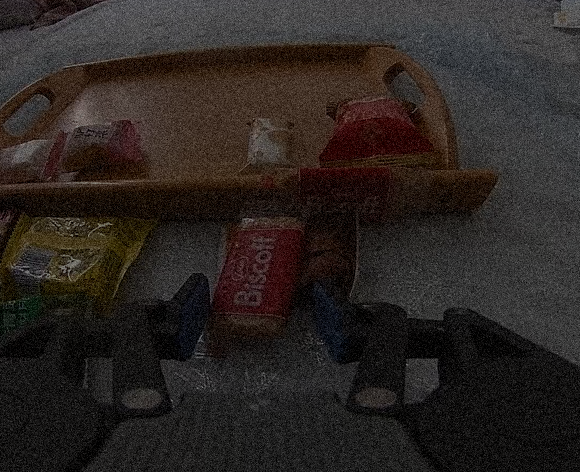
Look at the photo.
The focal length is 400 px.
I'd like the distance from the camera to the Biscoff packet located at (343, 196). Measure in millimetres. About 197 millimeters
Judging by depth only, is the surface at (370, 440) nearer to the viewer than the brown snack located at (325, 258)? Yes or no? Yes
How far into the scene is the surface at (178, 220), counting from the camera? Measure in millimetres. About 218 millimeters
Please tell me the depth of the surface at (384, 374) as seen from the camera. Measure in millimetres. About 69 millimeters
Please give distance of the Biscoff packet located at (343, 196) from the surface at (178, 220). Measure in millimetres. About 91 millimeters
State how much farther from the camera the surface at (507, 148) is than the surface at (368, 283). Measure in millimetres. About 82 millimeters
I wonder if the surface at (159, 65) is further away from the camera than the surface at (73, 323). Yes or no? Yes
